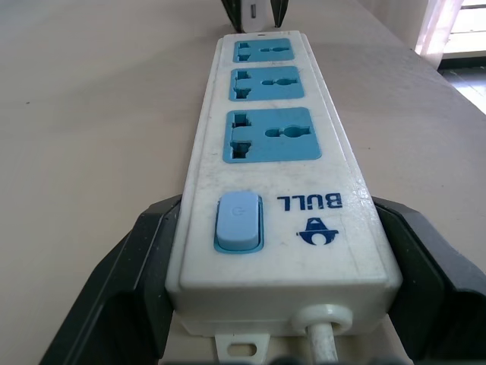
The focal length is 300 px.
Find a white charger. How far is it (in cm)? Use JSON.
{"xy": [282, 252], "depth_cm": 7.4}
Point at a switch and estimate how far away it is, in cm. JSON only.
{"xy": [238, 222], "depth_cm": 7.7}
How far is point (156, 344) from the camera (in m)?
0.07
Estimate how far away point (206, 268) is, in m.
0.07
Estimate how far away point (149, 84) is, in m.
0.21
